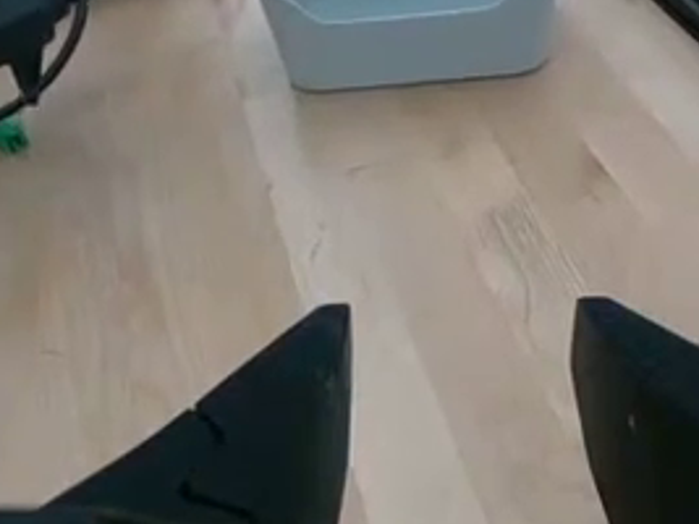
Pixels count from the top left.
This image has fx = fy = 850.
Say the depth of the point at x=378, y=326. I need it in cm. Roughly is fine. 43 centimeters.
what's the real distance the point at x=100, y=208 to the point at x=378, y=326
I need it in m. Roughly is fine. 0.20 meters.
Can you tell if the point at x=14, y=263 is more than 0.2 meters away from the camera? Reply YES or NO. YES.
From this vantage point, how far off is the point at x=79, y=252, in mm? 502 millimeters.
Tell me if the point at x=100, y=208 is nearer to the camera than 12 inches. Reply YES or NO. NO.
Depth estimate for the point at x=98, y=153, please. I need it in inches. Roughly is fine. 22 inches.
